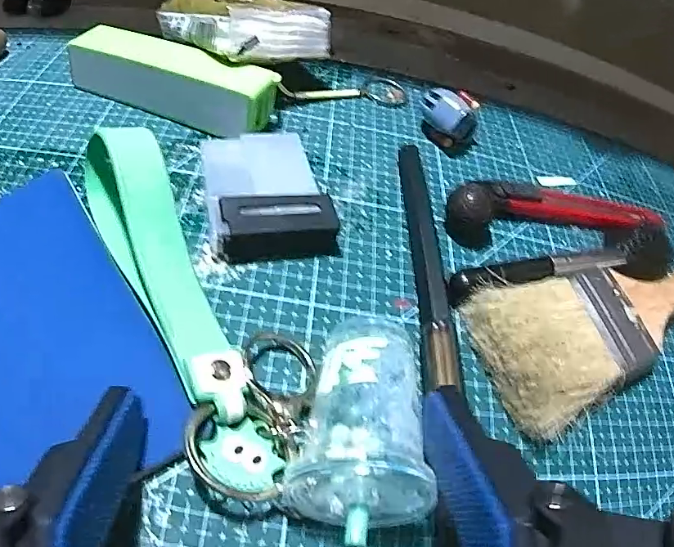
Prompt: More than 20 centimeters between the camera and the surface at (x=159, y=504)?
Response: no

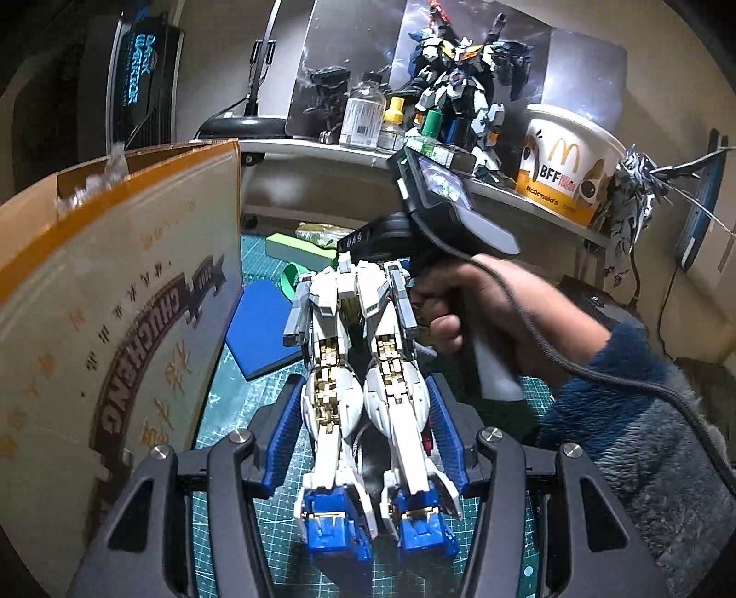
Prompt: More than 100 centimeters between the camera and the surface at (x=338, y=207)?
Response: no

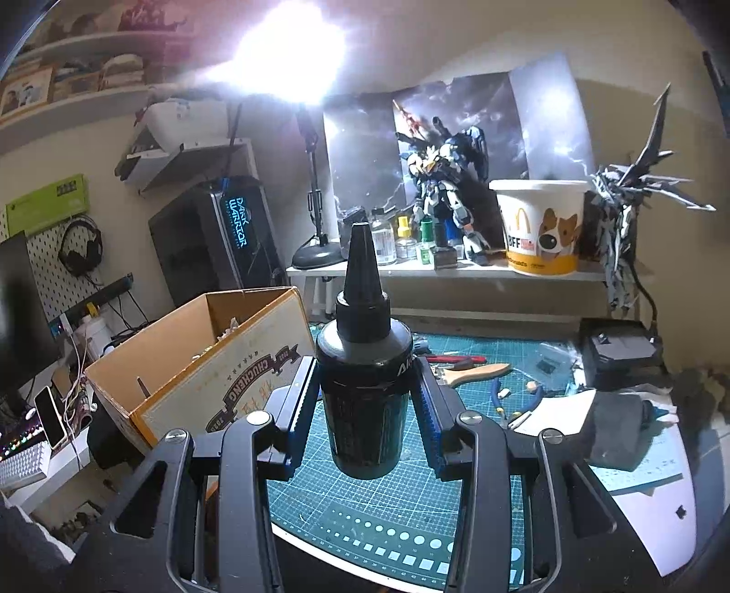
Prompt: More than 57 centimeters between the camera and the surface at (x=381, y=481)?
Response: no

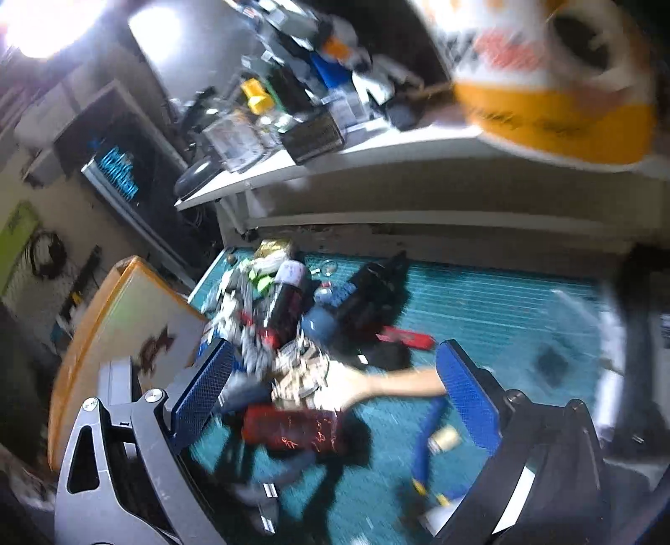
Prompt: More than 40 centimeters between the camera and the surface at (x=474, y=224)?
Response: no

